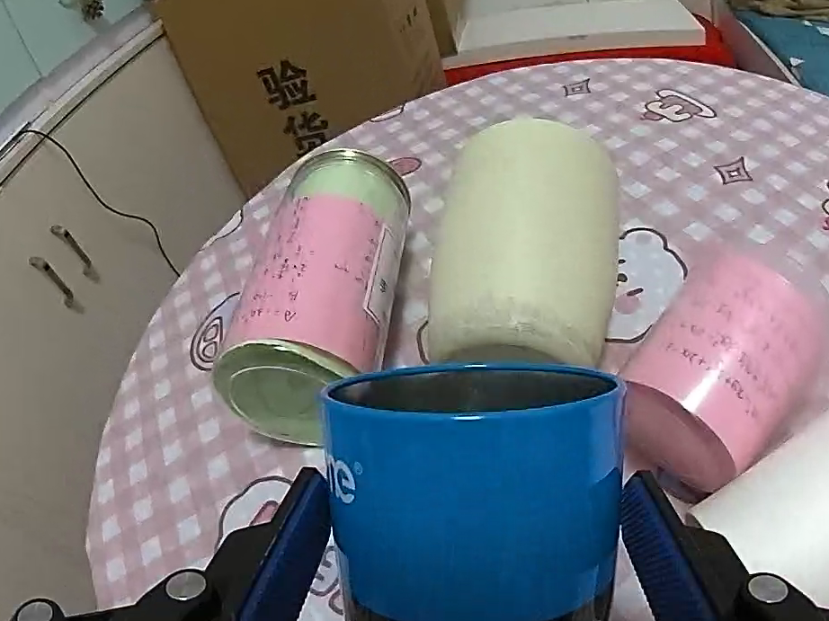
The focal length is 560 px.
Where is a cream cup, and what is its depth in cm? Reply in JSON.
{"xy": [527, 240], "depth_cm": 19.2}
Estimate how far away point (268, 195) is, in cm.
39.0
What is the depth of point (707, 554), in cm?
8.1
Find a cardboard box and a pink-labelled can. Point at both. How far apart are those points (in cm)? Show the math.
Cardboard box: pixel (311, 42), depth ≈ 87.9 cm
Pink-labelled can: pixel (320, 285), depth ≈ 20.9 cm
Gap across the image ≈ 56.6 cm
Depth gap = 87.9 - 20.9 = 67.0 cm
Total distance = √(gap across the image² + depth gap²) = √(56.6² + 67.0²) = 87.7 cm
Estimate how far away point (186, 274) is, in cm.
34.9
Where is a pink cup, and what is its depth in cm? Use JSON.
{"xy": [734, 357], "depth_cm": 15.8}
